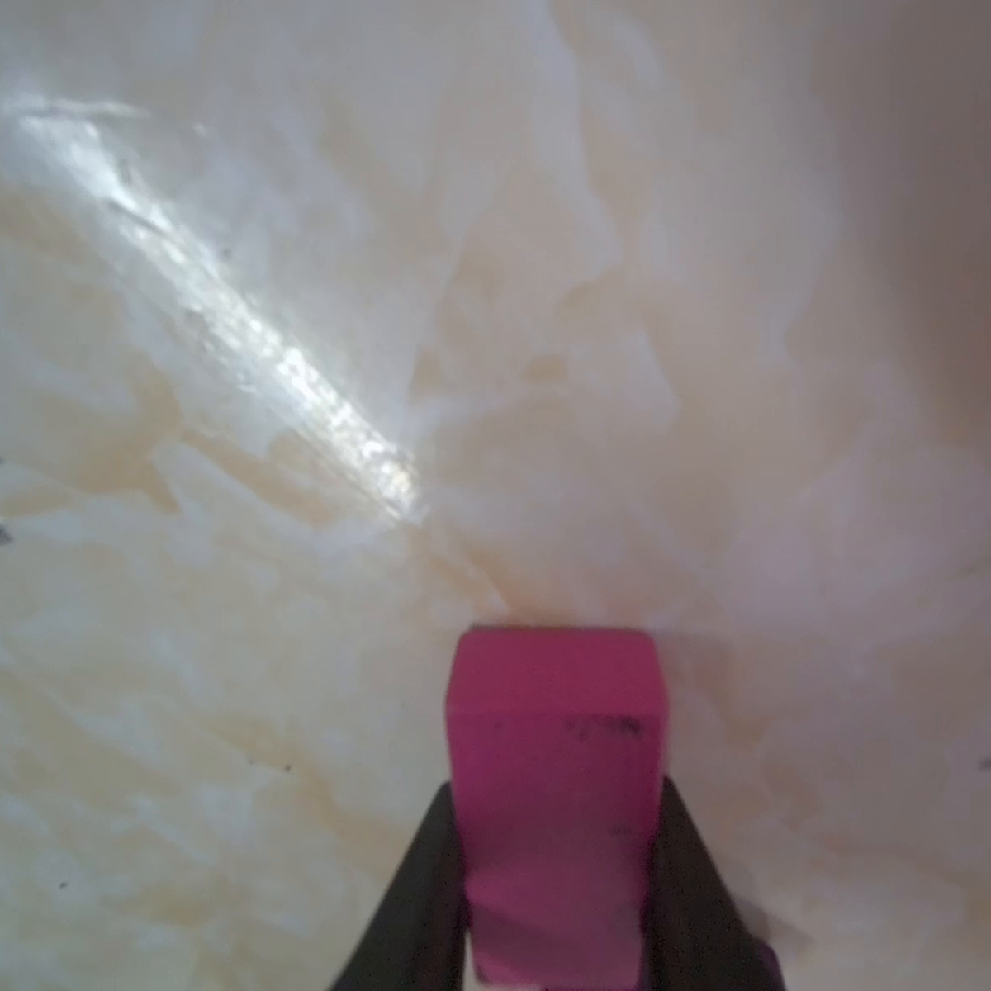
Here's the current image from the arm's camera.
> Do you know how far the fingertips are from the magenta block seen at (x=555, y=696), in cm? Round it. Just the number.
4
